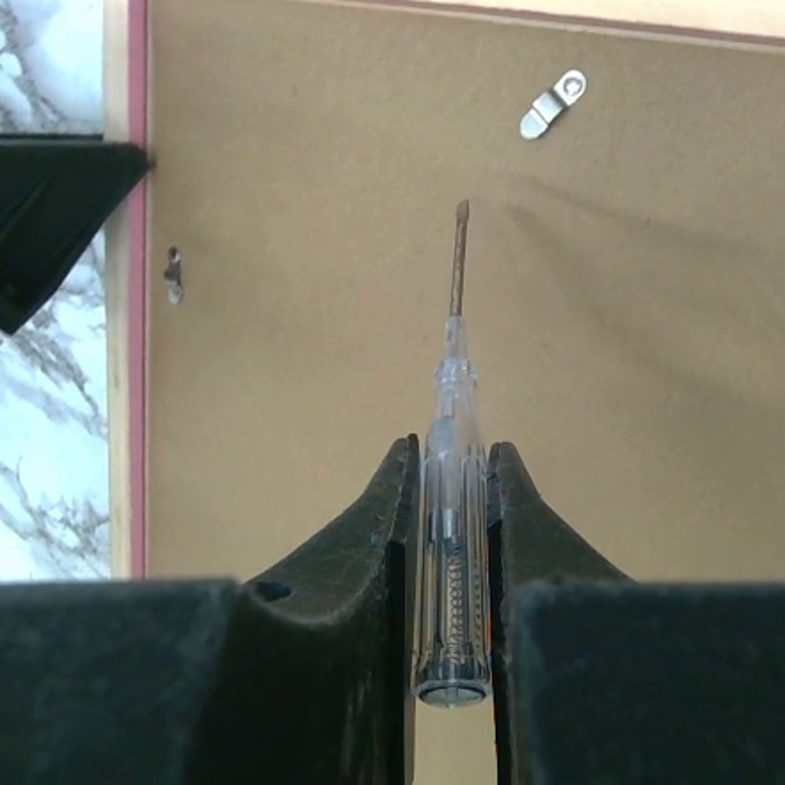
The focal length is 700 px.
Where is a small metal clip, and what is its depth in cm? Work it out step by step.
Pixel: (569, 87)
Opposite edges: (521, 134), (581, 74)
Span in the image = √((581 - 521)² + (134 - 74)²) = 85 px
True span ≈ 2.4 cm
Distance from the camera = focal length · true span / span in the image = 700 · 2.4 / 85 = 19.8 cm
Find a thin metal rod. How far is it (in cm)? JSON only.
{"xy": [462, 208], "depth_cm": 22.4}
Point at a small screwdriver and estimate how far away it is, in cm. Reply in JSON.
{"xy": [450, 673], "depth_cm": 9.6}
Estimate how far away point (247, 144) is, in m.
0.259
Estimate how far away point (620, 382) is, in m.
0.215
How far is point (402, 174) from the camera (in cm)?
23.3
